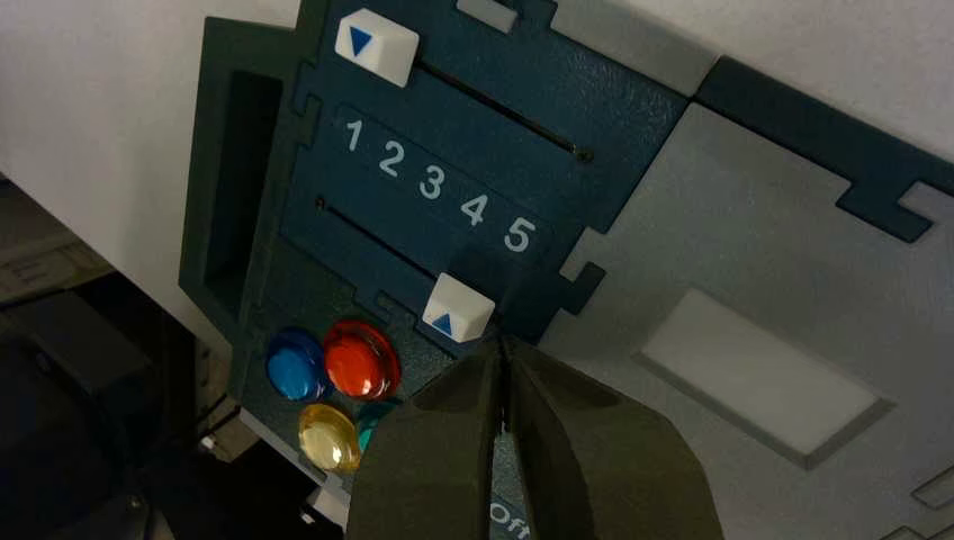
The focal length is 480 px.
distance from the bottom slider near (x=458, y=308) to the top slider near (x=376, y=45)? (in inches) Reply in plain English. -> The actual distance between the bottom slider near (x=458, y=308) and the top slider near (x=376, y=45) is close to 2.9 in.
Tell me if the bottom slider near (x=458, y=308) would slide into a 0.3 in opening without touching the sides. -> no
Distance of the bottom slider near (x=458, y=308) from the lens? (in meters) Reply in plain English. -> Seen from the camera, the bottom slider near (x=458, y=308) lies at a depth of 0.139 m.
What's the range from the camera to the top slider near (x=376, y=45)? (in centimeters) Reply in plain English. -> In this image, the depth of the top slider near (x=376, y=45) is roughly 11.9 cm.
